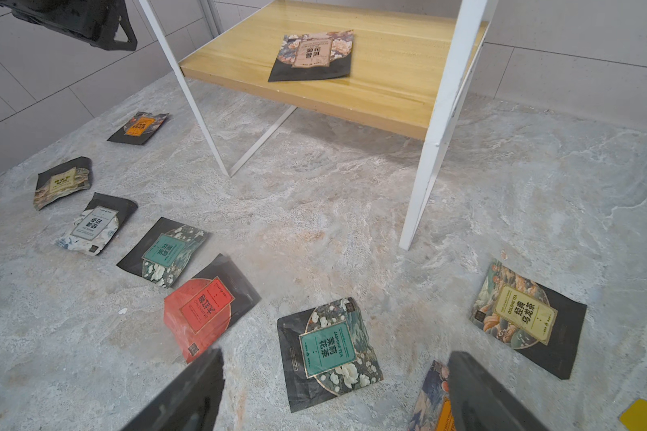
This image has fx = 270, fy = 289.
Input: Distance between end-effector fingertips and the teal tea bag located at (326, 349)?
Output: I'd put it at 0.194 m.
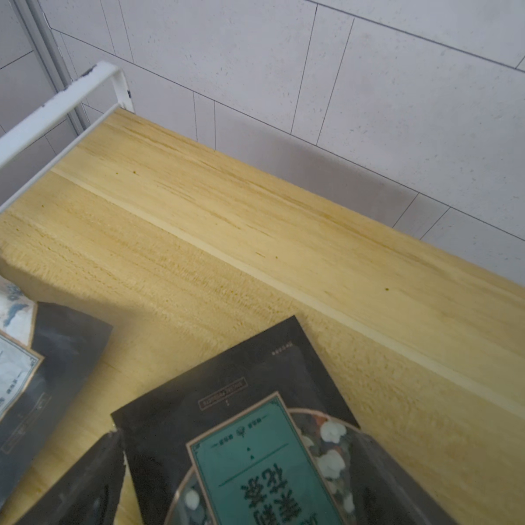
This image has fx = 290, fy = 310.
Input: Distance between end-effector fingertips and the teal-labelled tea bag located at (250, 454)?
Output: I'd put it at 0.005 m.
